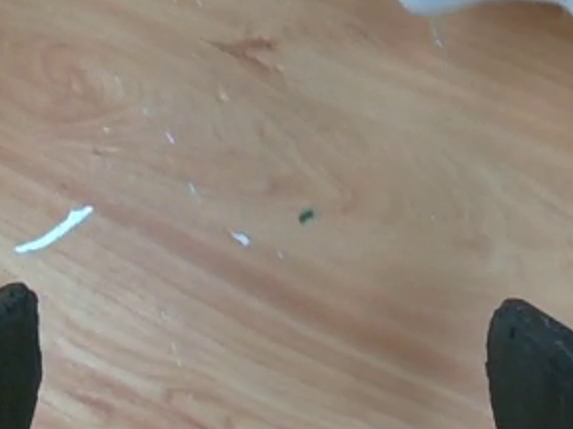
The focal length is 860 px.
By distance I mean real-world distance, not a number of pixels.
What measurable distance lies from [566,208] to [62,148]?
0.187 metres

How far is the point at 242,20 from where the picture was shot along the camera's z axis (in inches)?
12.66

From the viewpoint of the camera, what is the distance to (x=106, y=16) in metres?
0.328

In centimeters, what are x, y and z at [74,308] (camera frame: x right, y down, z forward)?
(-7.9, 3.5, 32.2)

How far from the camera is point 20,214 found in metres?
0.327

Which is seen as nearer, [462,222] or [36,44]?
[462,222]

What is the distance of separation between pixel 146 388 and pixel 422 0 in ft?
0.572

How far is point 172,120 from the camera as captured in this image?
0.322m

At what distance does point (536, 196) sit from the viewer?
12.02 inches

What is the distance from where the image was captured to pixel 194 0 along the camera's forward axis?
1.064ft

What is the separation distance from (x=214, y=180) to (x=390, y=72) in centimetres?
7.6

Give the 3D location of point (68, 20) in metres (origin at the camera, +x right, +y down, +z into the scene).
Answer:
(-0.084, -0.075, 0.330)

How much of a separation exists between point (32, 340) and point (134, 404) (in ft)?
0.586

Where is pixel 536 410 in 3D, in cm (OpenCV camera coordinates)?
(3.4, 2.6, 11.6)

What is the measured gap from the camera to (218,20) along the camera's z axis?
12.71 inches

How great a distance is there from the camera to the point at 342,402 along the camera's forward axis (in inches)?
12.15

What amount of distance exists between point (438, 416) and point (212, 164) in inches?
4.82

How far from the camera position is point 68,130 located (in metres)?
0.327

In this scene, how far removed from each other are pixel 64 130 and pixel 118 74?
0.097 feet
